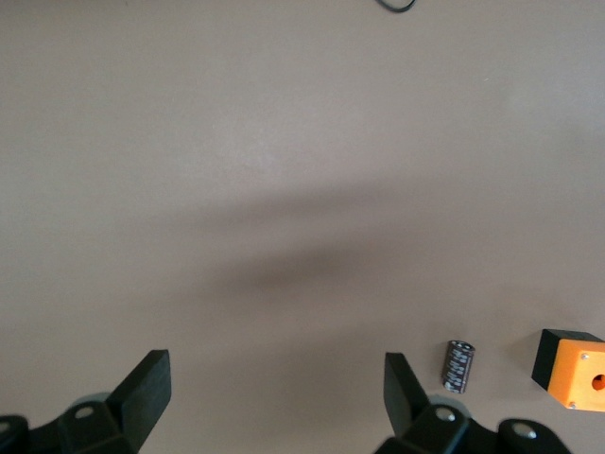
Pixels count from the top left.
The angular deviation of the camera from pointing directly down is 9 degrees.
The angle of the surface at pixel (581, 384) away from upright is 89 degrees.
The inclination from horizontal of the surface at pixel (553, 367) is 90 degrees.
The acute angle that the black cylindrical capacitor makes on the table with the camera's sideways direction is 81 degrees.
